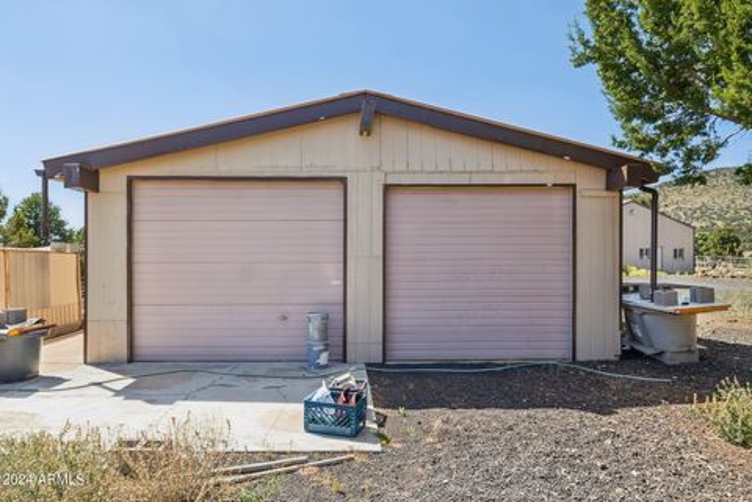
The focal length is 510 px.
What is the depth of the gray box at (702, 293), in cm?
734.0
